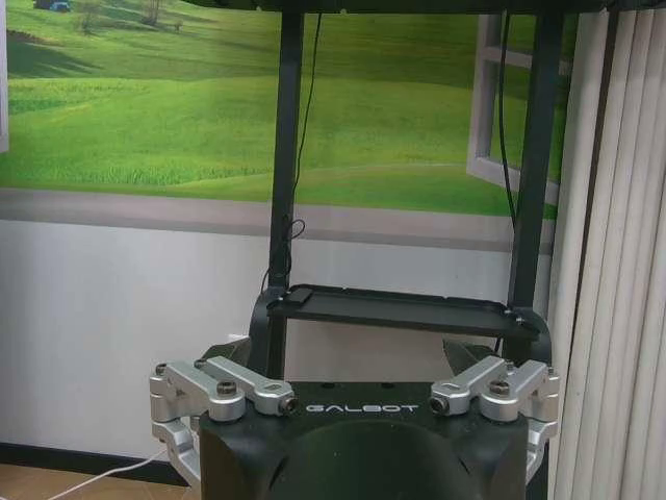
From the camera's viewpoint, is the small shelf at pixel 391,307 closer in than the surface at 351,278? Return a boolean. true
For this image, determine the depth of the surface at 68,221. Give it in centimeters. 105.1 cm
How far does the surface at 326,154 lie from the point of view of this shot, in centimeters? 97.7 cm
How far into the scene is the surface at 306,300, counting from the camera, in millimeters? 822 mm
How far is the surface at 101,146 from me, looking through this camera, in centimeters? 102.3 cm
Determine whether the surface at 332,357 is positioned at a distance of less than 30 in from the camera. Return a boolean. false
